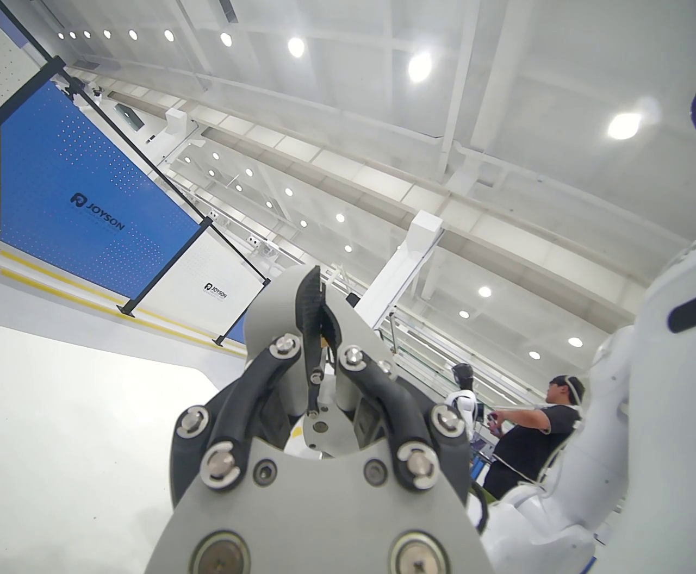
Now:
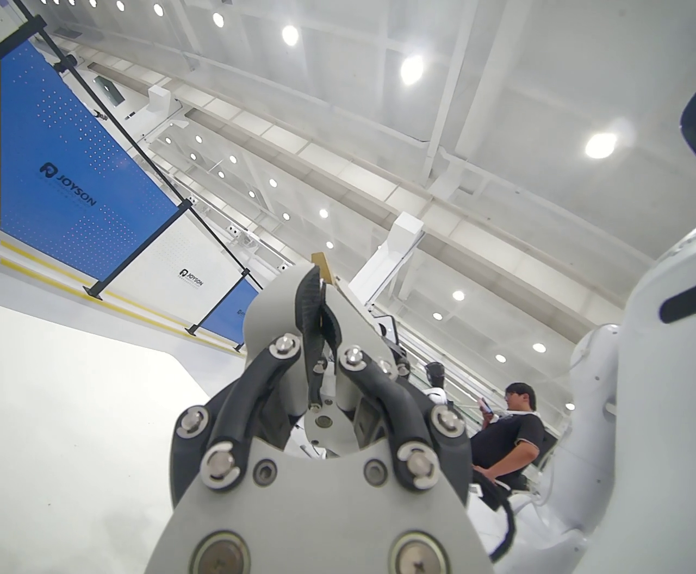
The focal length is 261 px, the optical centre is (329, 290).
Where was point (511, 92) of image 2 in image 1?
[524, 79]
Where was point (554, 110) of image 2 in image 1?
[571, 94]
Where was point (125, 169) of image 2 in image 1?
[148, 192]
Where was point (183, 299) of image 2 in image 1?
[209, 311]
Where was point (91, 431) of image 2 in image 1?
[127, 449]
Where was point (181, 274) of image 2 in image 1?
[206, 288]
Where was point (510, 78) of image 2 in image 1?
[522, 65]
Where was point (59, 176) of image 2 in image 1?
[89, 204]
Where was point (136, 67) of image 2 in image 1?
[152, 92]
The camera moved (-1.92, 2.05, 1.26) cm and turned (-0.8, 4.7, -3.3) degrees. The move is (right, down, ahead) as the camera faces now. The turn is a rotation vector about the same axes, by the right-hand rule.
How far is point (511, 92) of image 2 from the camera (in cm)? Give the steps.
In image 1: (524, 79)
Lens distortion: too large to triangulate
Estimated depth: about 298.7 cm
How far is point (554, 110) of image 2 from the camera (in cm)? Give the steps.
In image 1: (571, 94)
Lens distortion: too large to triangulate
Estimated depth: about 284.2 cm
